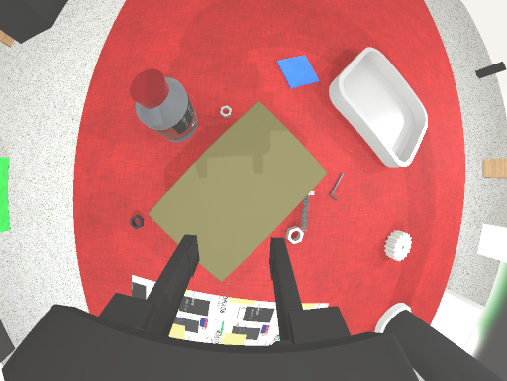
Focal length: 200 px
How far is the bottle from the tool's pointing line, up or down, in the wrist camera image? Up 8.8cm
Is the gap between the fingertips and the nut at (134,224) smaller than 30cm? (Y/N) Y
Sideways move to line up with the hex key, please. Right 12.1cm
Is the bottle left or right of the robot hand? Left
